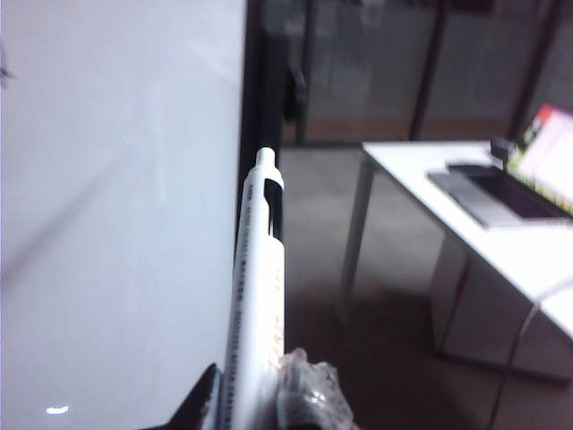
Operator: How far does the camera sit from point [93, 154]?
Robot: 13.4 in
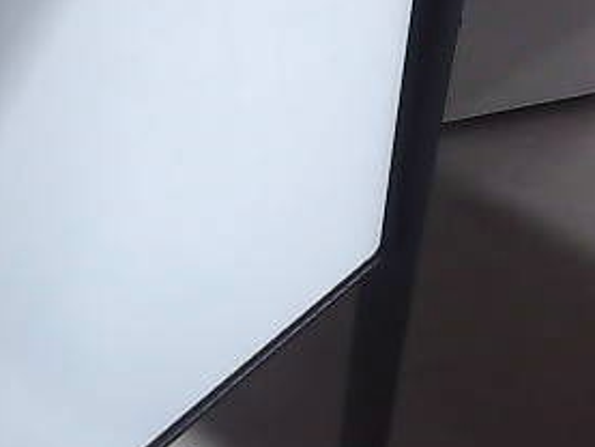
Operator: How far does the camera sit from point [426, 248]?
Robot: 67.1 in
